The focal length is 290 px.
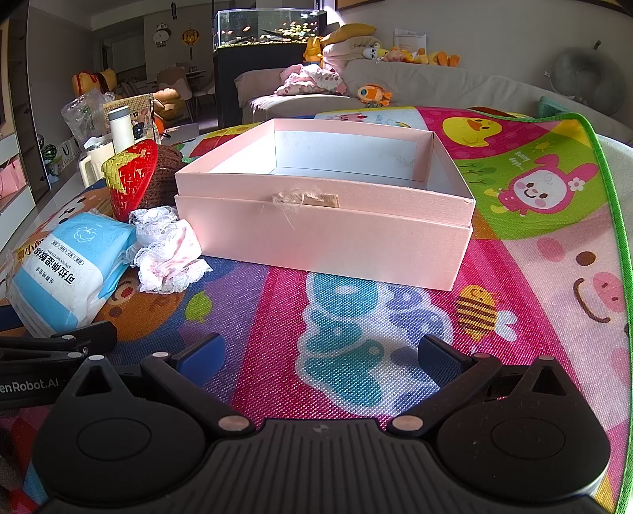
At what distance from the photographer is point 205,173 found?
17.2cm

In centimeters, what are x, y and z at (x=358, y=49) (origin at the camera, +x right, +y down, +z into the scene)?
(25.0, -143.0, 153.8)

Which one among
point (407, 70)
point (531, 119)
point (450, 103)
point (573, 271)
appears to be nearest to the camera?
point (573, 271)

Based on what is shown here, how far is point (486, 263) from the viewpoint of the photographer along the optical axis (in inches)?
8.25

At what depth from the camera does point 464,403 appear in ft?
0.20

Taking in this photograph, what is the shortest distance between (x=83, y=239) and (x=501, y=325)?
0.940ft

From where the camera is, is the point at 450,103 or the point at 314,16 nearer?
the point at 450,103

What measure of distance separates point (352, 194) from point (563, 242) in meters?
0.21

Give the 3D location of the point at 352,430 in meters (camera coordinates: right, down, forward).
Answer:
(0.007, 0.033, 0.054)

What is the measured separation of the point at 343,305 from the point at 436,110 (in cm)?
49.2

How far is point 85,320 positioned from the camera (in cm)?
14.0

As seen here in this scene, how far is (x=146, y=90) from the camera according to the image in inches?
124.61

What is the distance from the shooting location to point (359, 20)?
1.63 m

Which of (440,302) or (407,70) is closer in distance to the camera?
(440,302)

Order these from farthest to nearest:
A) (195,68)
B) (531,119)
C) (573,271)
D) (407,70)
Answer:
(195,68) → (407,70) → (531,119) → (573,271)

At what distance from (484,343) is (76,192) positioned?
1.01m

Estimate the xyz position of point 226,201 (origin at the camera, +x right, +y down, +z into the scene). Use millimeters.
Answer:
(-59, -41, 177)

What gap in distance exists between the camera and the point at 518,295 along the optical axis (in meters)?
0.18

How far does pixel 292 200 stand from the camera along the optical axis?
16.8 centimetres

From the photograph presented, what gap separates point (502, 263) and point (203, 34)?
5643mm

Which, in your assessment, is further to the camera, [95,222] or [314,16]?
[314,16]

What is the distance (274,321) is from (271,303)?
14mm

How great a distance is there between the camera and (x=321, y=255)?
18.8cm
